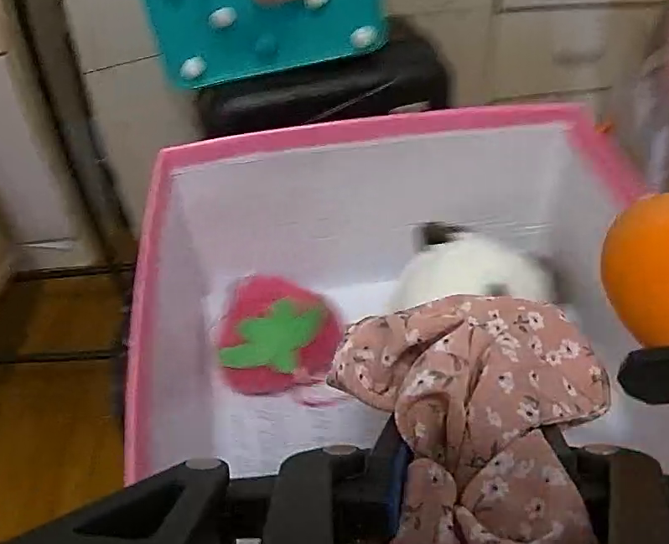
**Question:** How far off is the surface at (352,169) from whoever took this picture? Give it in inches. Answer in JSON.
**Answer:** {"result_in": 11.7}

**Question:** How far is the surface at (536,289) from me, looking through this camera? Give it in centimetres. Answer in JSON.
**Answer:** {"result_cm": 27.5}

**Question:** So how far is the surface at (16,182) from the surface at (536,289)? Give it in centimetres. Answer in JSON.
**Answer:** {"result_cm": 120.9}

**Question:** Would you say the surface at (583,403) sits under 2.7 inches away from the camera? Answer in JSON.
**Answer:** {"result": false}

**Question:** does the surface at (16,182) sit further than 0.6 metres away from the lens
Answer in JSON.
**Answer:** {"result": true}

